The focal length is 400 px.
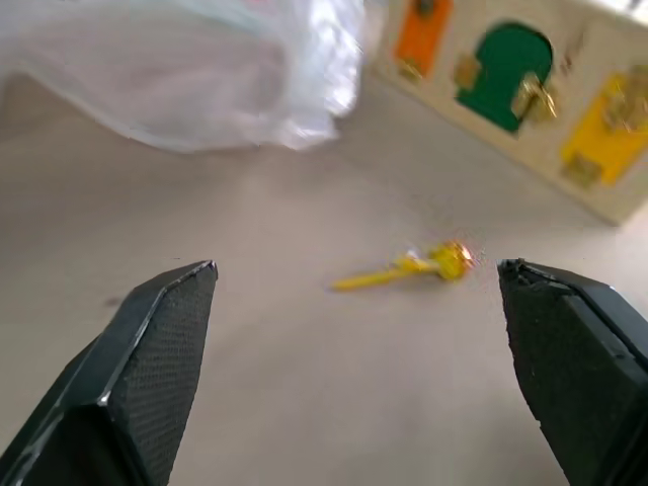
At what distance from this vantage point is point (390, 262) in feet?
0.676

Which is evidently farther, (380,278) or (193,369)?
(380,278)

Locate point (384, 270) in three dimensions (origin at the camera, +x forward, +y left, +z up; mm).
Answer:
(202, -33, -14)

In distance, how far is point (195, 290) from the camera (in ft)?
0.292

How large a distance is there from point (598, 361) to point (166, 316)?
73 mm

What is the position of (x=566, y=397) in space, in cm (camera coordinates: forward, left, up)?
(7.0, -4.4, -2.8)

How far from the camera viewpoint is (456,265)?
0.195 metres

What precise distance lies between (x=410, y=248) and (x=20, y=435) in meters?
0.186

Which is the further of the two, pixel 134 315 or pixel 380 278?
pixel 380 278

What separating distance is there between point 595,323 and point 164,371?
0.074 metres

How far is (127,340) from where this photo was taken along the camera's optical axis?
0.208 feet

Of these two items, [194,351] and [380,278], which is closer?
[194,351]

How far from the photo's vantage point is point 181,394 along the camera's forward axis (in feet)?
0.247

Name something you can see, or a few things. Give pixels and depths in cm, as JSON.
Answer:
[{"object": "little yellow key", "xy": [410, 269], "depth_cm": 20.1}]

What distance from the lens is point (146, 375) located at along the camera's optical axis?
0.064m

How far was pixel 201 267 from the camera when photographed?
9.5cm

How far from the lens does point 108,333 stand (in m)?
0.065
